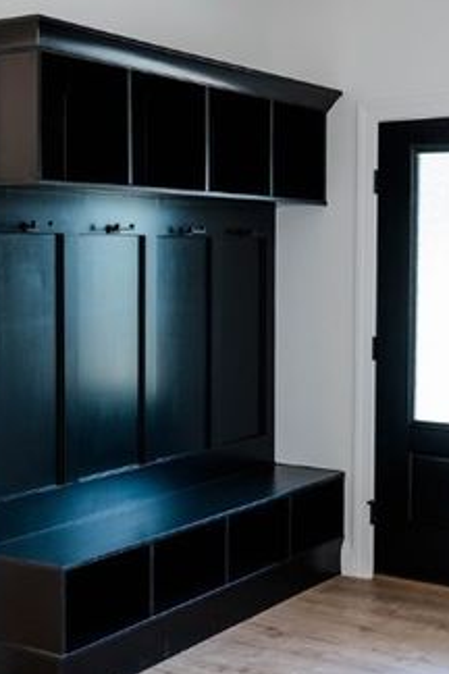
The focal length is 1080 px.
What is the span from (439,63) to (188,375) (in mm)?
1736

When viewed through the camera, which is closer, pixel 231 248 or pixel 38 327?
pixel 38 327

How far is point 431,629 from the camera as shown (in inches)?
169

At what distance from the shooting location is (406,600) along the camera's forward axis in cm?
464

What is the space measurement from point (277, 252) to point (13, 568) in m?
2.13

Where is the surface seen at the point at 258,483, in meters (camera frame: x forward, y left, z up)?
(4.73, -0.15, -0.64)

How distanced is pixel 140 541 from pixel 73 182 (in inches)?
49.7

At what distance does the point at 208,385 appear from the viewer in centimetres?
474

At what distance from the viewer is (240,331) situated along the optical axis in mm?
4938

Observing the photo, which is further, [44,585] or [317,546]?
[317,546]

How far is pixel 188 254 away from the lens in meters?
4.57

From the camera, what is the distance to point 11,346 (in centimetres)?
382

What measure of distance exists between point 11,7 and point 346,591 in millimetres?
2785

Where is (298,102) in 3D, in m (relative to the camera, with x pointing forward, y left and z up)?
(4.68, -0.32, 1.02)

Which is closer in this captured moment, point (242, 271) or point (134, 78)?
point (134, 78)

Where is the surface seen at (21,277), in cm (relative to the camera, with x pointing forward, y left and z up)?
(383, 71, 21)

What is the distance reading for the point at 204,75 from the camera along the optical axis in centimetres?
417

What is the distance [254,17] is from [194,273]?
1.30 m

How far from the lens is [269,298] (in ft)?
16.8

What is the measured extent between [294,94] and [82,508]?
196 cm

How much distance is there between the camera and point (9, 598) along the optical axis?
3.67 m
